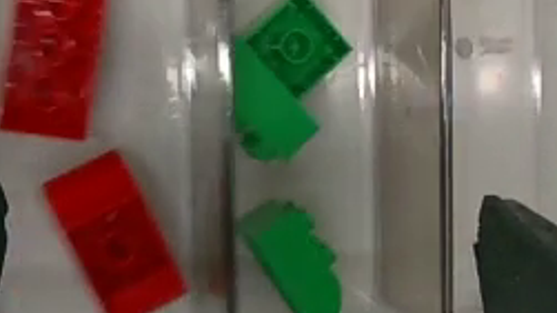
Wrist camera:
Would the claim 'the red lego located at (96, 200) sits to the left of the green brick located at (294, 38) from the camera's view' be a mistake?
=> no
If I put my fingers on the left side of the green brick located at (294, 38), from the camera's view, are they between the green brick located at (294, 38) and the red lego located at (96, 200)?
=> yes
